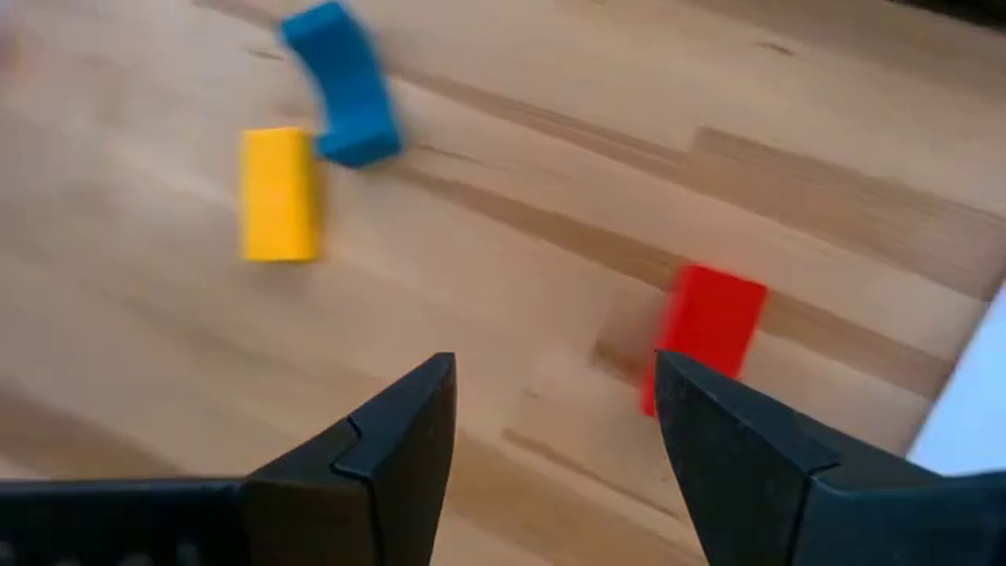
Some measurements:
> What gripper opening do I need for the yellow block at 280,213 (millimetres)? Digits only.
34
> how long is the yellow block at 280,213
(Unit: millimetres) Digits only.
61
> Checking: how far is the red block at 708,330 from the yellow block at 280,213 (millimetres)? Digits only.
194
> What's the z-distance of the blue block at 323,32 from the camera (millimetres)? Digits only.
217
